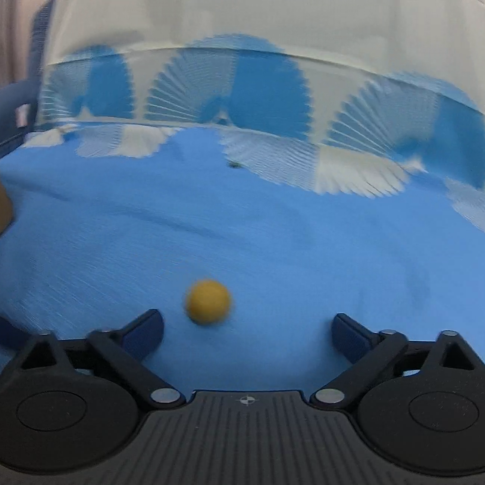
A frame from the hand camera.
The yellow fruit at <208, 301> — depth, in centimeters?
approx. 14.7cm
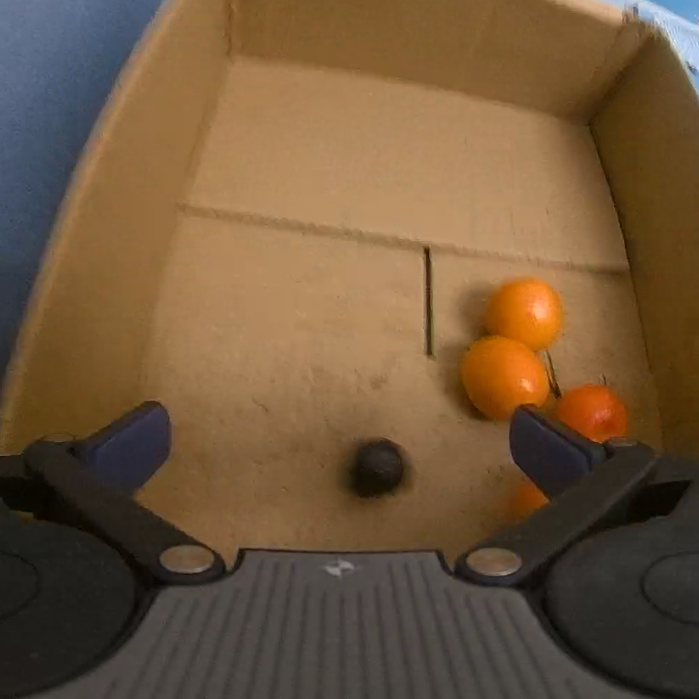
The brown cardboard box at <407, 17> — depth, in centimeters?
approx. 29.2cm
